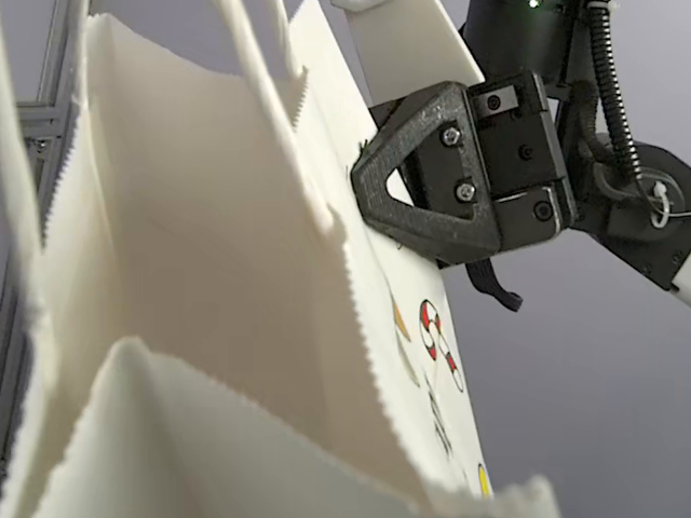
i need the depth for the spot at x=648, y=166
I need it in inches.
13.0 in

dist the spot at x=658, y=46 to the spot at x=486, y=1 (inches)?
17.5 in

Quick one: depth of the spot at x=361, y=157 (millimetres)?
234 mm

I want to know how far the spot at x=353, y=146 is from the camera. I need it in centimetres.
23.5 cm

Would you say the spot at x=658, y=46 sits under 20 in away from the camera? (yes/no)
No

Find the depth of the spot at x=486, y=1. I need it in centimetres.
32.3 cm

